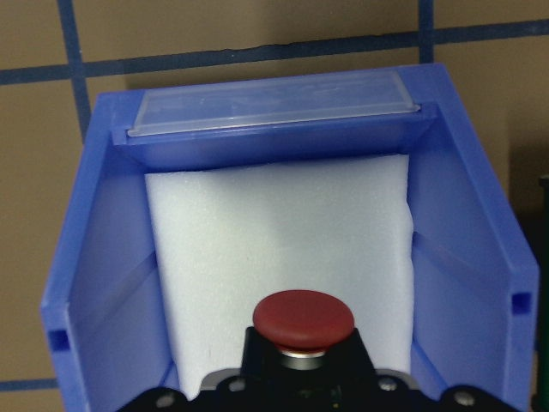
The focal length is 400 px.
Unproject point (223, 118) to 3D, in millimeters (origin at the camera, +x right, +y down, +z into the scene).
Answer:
(-29, -49, 216)

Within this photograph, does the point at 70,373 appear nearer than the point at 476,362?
Yes

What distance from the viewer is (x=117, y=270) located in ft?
0.682

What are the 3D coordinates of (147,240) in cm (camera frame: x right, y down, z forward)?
(-8.2, 2.1, 25.2)

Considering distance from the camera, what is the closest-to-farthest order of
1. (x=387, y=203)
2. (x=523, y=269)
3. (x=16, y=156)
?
1. (x=523, y=269)
2. (x=387, y=203)
3. (x=16, y=156)

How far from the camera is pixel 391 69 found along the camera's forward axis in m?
0.230

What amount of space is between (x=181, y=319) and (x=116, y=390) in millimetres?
79

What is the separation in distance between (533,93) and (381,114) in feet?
0.467

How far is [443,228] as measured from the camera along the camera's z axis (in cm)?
21.5

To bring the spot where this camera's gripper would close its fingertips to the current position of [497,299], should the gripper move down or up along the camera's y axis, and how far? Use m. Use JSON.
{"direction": "up", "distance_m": 0.019}

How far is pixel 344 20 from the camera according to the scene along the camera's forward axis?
26.6cm

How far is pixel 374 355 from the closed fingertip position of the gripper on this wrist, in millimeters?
142

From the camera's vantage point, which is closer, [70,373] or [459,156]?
[70,373]

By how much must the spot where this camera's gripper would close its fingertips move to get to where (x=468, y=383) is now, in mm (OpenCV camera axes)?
(84, 31, 40)

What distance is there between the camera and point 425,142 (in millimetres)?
228

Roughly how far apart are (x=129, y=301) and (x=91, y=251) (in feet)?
0.159

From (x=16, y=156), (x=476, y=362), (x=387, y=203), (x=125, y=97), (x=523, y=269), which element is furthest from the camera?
(x=16, y=156)

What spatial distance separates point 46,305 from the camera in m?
0.160

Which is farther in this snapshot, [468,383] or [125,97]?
[125,97]

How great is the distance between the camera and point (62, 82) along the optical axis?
273mm

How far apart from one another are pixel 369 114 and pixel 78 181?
0.501ft

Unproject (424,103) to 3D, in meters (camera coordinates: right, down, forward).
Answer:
(0.079, -0.056, 0.213)

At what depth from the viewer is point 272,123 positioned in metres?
0.214

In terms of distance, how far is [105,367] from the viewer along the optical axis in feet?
0.620

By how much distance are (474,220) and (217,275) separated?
161mm

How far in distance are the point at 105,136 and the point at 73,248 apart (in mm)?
67

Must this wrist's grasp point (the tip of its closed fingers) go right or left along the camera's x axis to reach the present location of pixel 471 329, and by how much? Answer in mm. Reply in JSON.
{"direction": "right", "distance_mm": 82}
